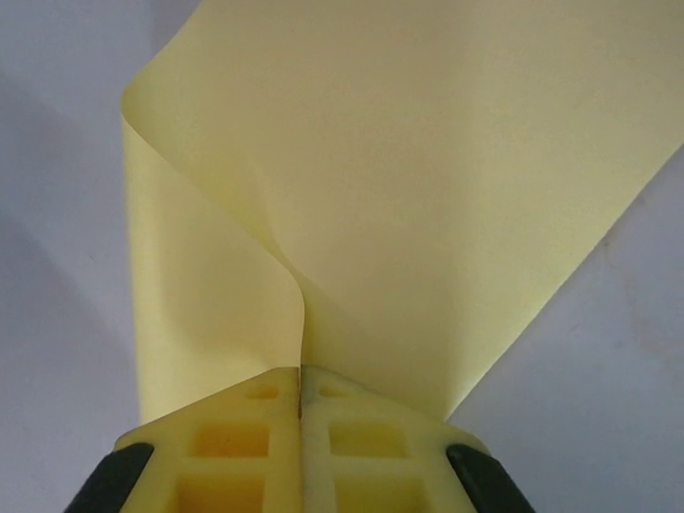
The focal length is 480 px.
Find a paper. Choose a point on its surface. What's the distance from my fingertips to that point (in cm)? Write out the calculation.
Where the fingertips would meet: pixel (300, 392), depth: about 9.4 cm
Paper: pixel (391, 130), depth: about 9.1 cm
Ahead = object depth - fingertip depth = 9.1 - 9.4 = -0.3 cm
Right of the fingertips: about 1.7 cm
Down from the fingertips: about -5.1 cm
Distance = sqrt(ahead^2 + right^2 + down^2) = sqrt((-0.3)^2 + 1.7^2 + (-5.1)^2) = 5.4 cm
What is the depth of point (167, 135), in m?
0.119
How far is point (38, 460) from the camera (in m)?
0.137
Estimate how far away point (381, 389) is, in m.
0.089
